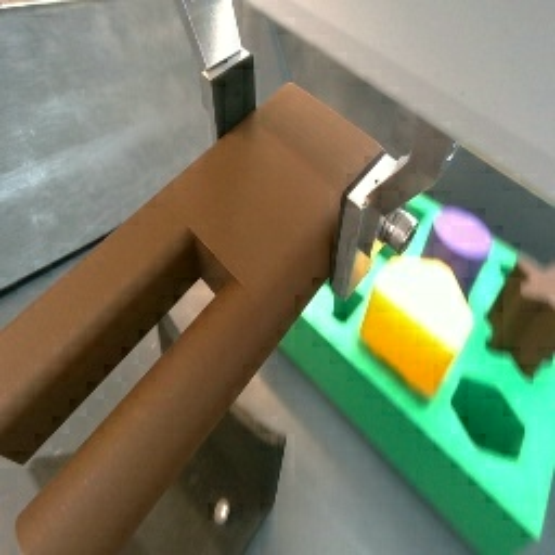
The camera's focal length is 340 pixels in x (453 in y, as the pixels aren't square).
pixel <222, 152> z distance from camera: 14.0 centimeters
measured distance pixel <263, 109> to pixel <217, 304>: 7.7 centimeters
lens-to-pixel <478, 356> distance: 27.6 centimeters
pixel <263, 109> distance from lens: 15.3 centimeters
